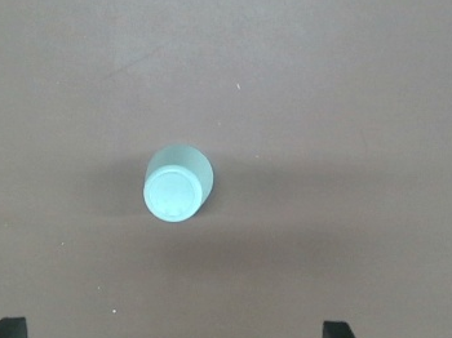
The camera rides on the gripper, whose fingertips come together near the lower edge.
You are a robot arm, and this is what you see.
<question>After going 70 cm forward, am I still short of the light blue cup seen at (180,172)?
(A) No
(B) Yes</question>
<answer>A</answer>
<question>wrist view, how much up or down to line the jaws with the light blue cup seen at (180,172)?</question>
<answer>0.4 cm up.</answer>
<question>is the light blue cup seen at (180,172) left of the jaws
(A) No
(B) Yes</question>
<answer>B</answer>
